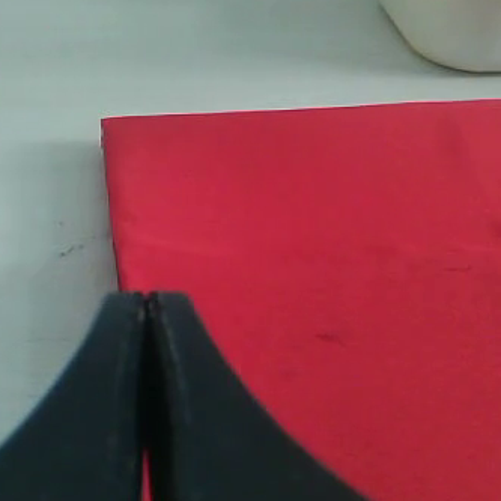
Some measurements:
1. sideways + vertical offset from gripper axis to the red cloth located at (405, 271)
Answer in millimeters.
Right 125 millimeters, then down 109 millimeters
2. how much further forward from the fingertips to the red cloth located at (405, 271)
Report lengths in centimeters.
21.4 centimeters
